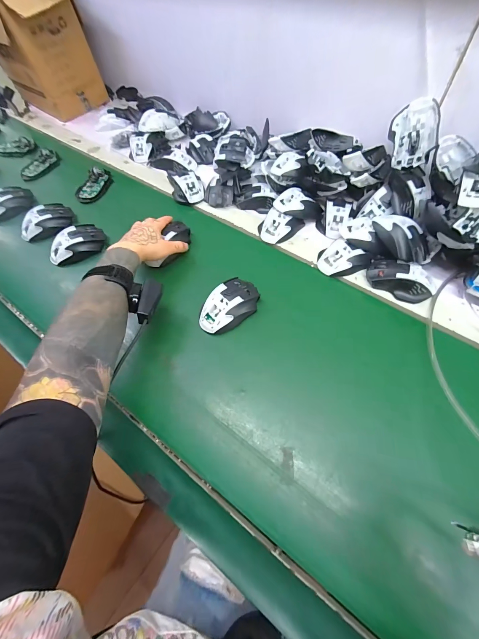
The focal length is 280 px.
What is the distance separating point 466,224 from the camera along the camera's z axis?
0.383 metres

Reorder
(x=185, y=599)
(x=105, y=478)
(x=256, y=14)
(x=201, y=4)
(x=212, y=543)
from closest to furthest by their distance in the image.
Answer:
(x=212, y=543), (x=185, y=599), (x=105, y=478), (x=256, y=14), (x=201, y=4)

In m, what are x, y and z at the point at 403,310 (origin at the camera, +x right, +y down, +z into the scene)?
(0.285, -0.014, 0.466)

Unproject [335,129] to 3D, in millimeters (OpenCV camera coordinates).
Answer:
(211, -411, 605)

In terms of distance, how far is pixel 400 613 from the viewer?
11.24 inches

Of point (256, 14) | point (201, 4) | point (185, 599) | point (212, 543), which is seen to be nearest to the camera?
point (212, 543)

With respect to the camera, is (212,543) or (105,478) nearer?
(212,543)

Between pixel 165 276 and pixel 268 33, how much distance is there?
1.746 ft

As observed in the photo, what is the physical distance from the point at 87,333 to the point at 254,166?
53.8 centimetres

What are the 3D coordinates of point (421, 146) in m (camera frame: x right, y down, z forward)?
(0.320, -0.299, 0.478)

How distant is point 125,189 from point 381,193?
584mm

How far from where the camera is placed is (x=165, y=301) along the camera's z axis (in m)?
0.522

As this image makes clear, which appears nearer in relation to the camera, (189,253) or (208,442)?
(208,442)

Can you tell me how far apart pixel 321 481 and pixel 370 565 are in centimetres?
9.8

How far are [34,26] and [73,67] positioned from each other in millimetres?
110

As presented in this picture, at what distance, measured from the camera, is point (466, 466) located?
347mm

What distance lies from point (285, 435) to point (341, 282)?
28.8 centimetres

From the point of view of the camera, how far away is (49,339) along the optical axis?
11.94 inches

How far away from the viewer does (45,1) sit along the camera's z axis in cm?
70.7

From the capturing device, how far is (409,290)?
0.458 meters

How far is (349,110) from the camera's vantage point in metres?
0.567

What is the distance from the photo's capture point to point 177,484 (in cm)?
36.6

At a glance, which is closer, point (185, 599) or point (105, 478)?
point (185, 599)
